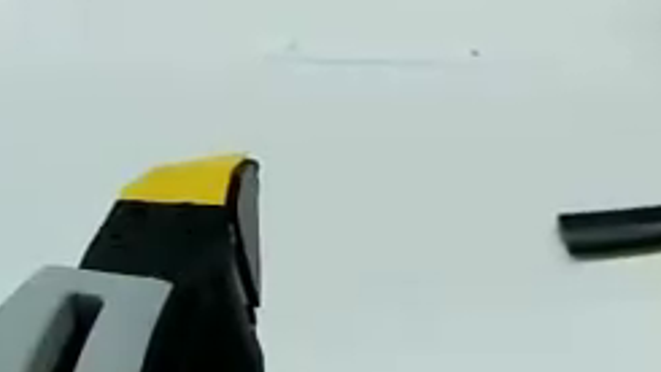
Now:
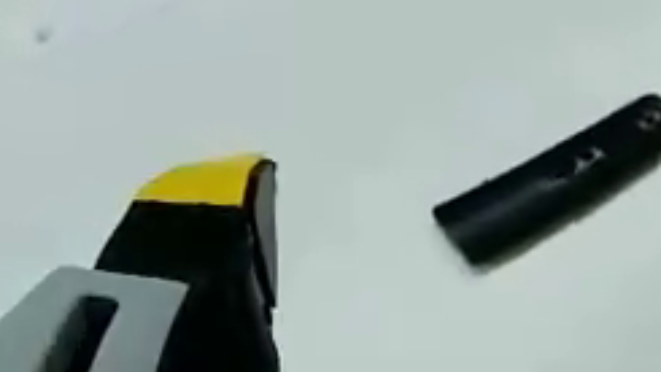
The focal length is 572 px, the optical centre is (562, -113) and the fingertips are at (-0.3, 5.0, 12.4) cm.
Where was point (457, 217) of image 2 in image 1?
[573, 226]
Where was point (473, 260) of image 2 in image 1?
[577, 256]
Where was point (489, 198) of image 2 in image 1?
[601, 221]
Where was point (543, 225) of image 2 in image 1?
[637, 247]
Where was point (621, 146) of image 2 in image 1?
out of view
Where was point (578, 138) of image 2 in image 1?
out of view
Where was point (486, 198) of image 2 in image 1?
[599, 221]
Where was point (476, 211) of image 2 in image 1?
[588, 227]
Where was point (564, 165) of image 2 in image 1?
out of view
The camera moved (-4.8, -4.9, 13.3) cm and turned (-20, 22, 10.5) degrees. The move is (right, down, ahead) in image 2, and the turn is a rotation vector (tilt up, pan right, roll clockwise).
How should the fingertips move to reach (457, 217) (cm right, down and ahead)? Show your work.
Match in image 1: (573, 226)
Lens distortion: noticeable, but triangulation still works here
Corrected for the turn = (573, 226) rotated by (20, -22, -10.5) degrees = (398, 16)
Shift in y = 16 - 217 = -201 px
Pixels from centre = 16 - (-113) = 129 px
Depth = (focal length * move down - pixels from centre * move ahead) / shift = (572 * (-4.9) - 129 * 13.3) / (-201) = (-2802.8 - 1715.7) / (-201) = -4518.5 / (-201) = 22.5 cm
Right of the camera ~ -4.8 cm
Down from the camera ~ 15.0 cm
From the fingertips = (right, down, depth) - fingertips = (-4.8, 15.0, 22.5) - (-0.3, 5.0, 12.4) = (-4.5, 10.0, 10.1) cm
Between the fingers? no
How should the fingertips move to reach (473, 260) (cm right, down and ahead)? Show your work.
Match in image 1: (577, 256)
Lens distortion: noticeable, but triangulation still works here
Corrected for the turn = (577, 256) rotated by (20, -22, -10.5) degrees = (407, 37)
Shift in y = 37 - 260 = -223 px
Pixels from centre = 37 - (-113) = 150 px
Depth = (focal length * move down - pixels from centre * move ahead) / shift = (572 * (-4.9) - 150 * 13.3) / (-223) = (-2802.8 - 1995) / (-223) = -4797.8 / (-223) = 21.5 cm
Right of the camera ~ -4.0 cm
Down from the camera ~ 16.8 cm
From the fingertips = (right, down, depth) - fingertips = (-4.0, 16.8, 21.5) - (-0.3, 5.0, 12.4) = (-3.7, 11.8, 9.1) cm
Between the fingers? no
